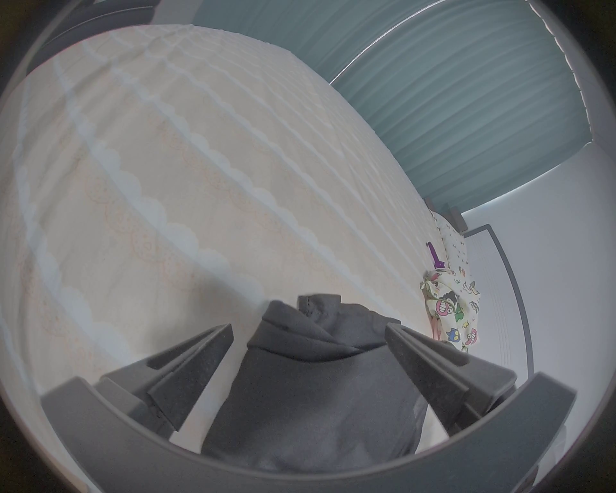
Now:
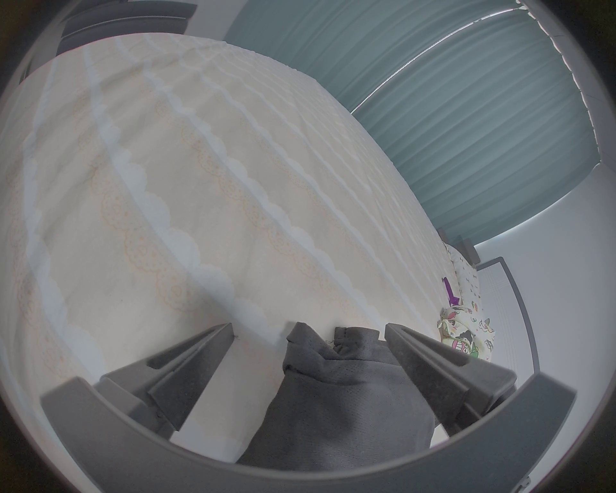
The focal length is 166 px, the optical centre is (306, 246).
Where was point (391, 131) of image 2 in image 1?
[373, 100]
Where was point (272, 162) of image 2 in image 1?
[234, 132]
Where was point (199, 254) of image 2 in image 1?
[167, 216]
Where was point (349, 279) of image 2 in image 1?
[314, 234]
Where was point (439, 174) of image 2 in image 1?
[423, 142]
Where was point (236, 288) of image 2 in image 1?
[200, 242]
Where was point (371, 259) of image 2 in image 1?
[341, 218]
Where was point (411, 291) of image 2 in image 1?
[388, 251]
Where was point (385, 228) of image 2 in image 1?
[359, 190]
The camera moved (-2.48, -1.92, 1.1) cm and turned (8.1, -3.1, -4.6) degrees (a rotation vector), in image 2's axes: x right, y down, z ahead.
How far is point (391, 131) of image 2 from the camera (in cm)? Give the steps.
In image 1: (373, 100)
Lens distortion: too large to triangulate
Depth ≈ 105.3 cm
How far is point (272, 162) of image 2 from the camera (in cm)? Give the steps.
In image 1: (234, 132)
Lens distortion: too large to triangulate
Depth ≈ 16.1 cm
